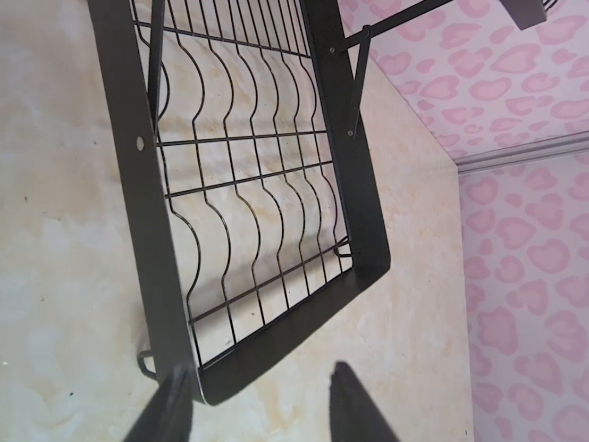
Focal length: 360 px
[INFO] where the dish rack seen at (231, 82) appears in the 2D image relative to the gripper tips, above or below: above
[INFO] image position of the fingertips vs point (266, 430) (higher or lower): higher
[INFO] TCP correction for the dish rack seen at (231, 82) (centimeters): left 3, up 1
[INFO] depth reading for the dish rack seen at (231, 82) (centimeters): 35
